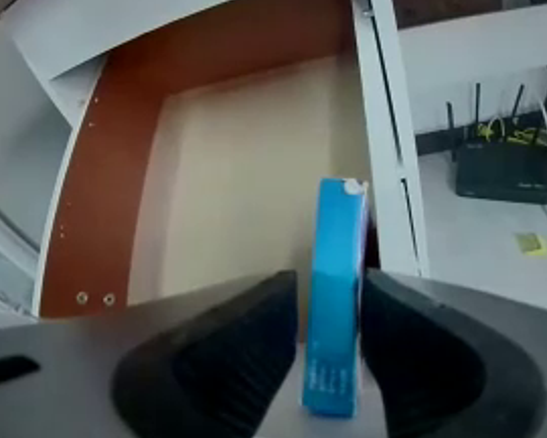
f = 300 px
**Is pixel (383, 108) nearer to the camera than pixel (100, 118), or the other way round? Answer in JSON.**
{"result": "pixel (383, 108)"}

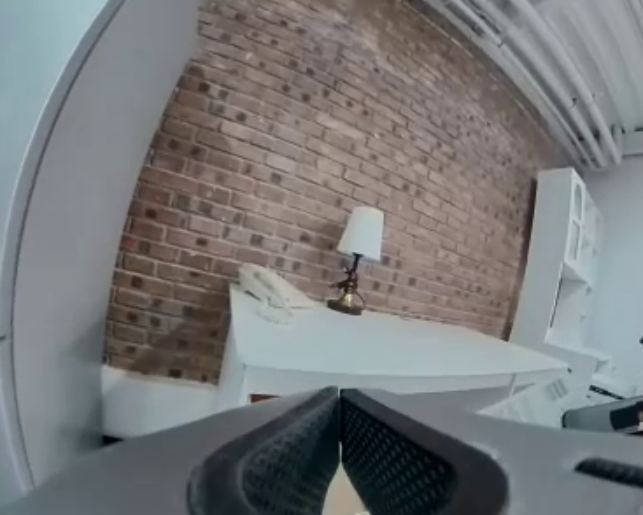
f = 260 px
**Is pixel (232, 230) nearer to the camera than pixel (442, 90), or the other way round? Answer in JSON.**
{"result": "pixel (232, 230)"}

